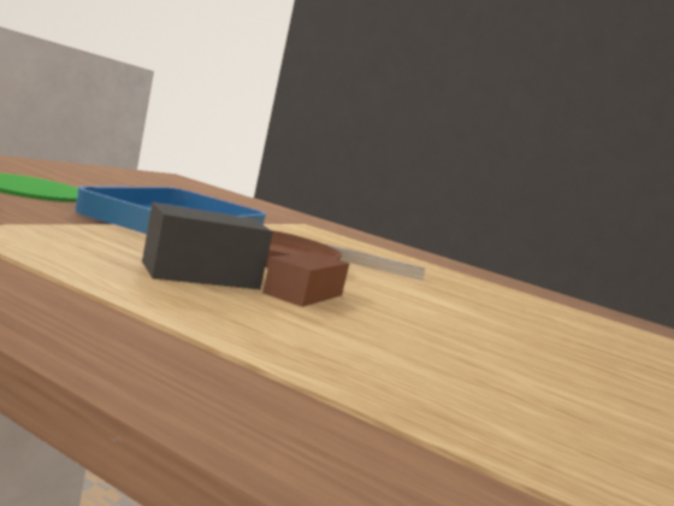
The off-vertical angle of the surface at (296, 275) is 0°.
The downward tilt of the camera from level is 10°.
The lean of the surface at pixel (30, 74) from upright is 0°.
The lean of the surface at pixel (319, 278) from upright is 0°.
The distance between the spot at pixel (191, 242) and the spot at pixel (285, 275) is 6 centimetres.
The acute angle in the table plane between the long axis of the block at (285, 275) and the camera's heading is 24°.
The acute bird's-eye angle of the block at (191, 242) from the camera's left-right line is 26°.
